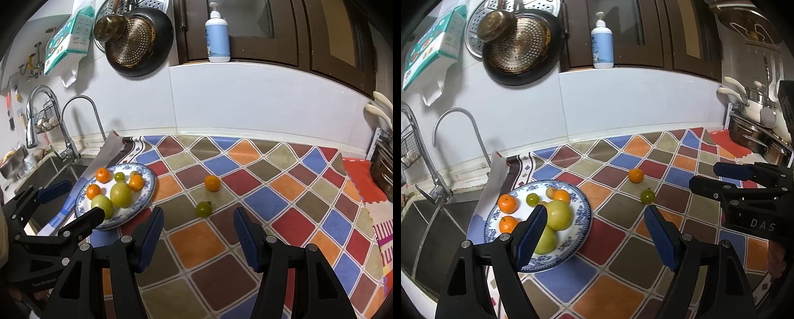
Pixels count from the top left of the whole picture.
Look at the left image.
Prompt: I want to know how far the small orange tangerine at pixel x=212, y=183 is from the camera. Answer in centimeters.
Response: Approx. 29.3 cm.

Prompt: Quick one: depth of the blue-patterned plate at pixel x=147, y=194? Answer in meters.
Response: Approx. 0.294 m.

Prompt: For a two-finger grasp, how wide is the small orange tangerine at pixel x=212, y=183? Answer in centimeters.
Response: Approx. 3.2 cm.

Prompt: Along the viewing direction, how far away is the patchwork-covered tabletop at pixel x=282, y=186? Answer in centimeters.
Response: Approx. 29.6 cm.

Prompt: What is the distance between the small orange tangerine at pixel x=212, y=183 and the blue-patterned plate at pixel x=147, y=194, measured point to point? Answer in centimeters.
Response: Approx. 13.4 cm.

